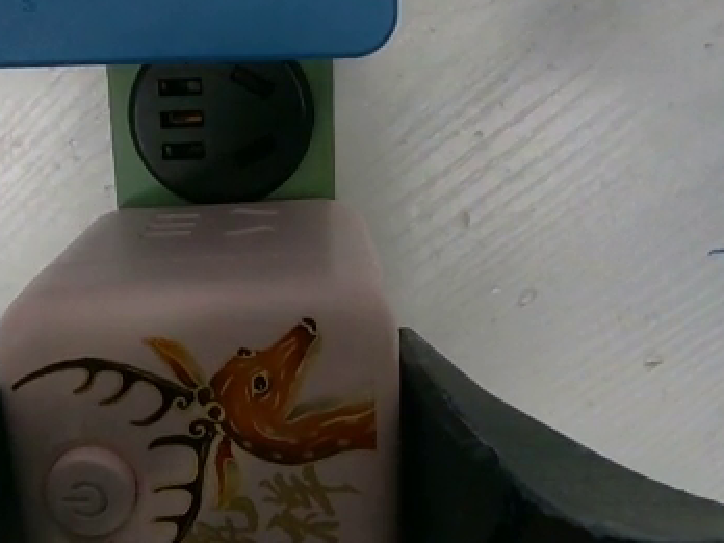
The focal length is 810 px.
- more distant of the spot at x=598, y=221 / the spot at x=121, y=485: the spot at x=598, y=221
- more distant of the spot at x=673, y=352 / the spot at x=165, y=516: the spot at x=673, y=352
- more distant of the spot at x=415, y=464 / the spot at x=639, y=198: the spot at x=639, y=198
- the spot at x=254, y=365 depth estimate: 0.11 m
- the spot at x=598, y=221 → the spot at x=254, y=365 length: 0.12 m
- measured distance the spot at x=673, y=352 to the spot at x=639, y=198: 0.04 m
